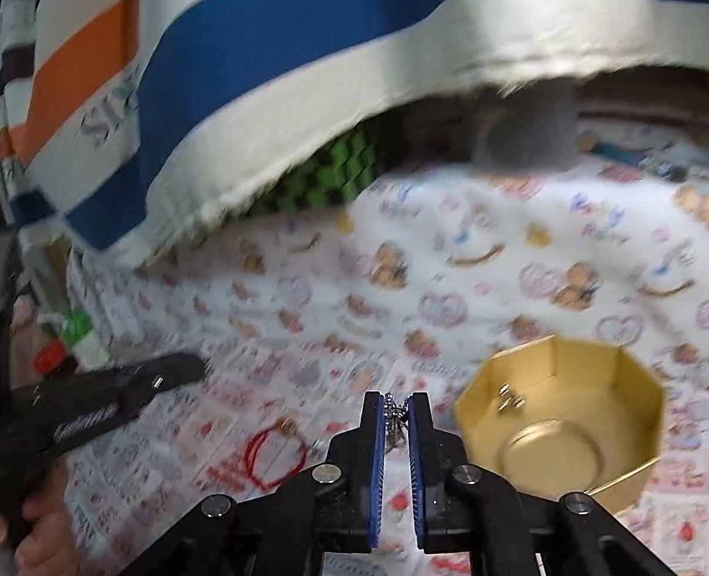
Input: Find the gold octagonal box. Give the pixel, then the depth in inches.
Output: column 560, row 425, 7.4 in
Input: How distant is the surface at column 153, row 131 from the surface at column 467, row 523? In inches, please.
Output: 9.2 in
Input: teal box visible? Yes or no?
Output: no
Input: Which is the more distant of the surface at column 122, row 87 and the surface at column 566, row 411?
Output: the surface at column 122, row 87
